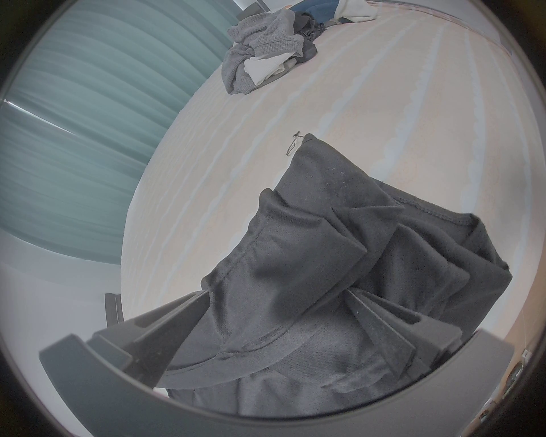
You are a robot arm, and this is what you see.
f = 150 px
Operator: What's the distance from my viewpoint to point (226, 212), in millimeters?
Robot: 184mm.
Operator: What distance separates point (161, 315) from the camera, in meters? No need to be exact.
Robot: 0.05m.
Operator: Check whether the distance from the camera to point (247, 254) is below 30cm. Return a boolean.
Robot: True
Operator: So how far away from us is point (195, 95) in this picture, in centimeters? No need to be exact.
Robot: 68cm.
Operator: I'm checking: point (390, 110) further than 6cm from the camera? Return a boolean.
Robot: True
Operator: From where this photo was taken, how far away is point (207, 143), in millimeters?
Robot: 282mm.
